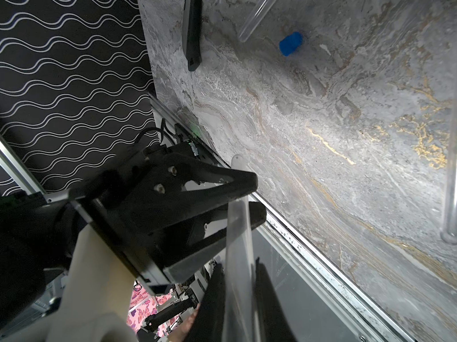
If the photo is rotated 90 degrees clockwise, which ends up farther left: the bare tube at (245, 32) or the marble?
the marble
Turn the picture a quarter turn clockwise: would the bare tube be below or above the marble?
above
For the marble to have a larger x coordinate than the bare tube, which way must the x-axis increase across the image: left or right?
right
